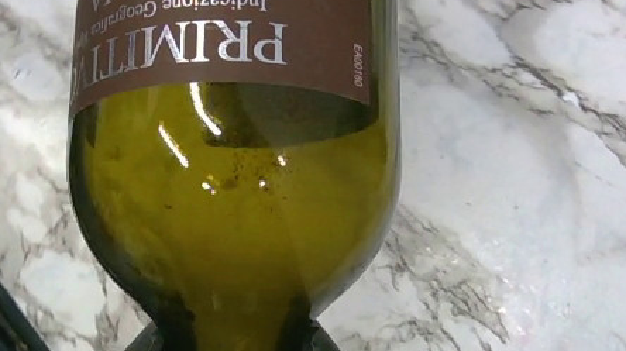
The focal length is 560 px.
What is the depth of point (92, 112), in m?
0.103
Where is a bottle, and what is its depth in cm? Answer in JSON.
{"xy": [236, 130], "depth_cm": 9.3}
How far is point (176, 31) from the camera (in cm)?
9.3
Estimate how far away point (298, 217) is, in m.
0.099
